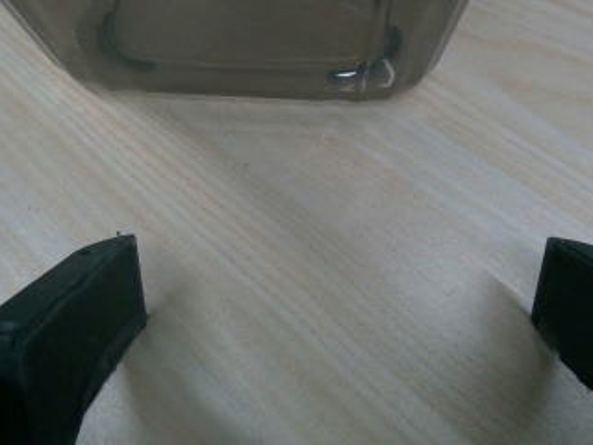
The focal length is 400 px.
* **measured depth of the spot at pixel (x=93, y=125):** 12.6 cm
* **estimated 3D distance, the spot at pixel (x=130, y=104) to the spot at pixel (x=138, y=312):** 7.4 cm
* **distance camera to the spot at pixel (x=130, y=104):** 13.0 cm
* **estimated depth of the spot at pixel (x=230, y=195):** 11.4 cm
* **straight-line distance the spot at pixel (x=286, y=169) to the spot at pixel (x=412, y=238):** 4.0 cm
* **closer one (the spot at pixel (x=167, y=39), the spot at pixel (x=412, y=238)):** the spot at pixel (x=412, y=238)
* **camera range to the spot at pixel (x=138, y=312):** 8.7 cm
